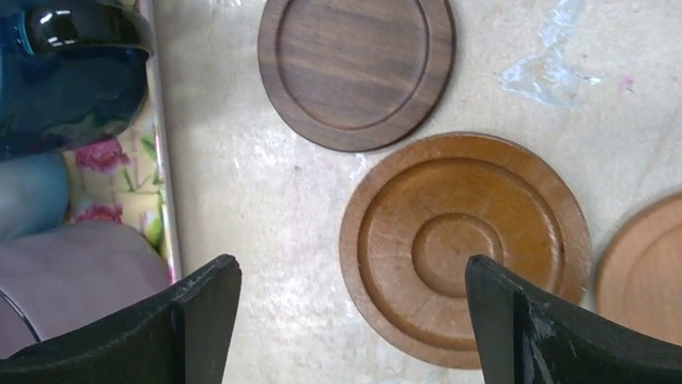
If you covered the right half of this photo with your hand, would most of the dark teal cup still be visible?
Yes.
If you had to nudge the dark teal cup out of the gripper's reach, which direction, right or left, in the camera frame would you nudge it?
Left.
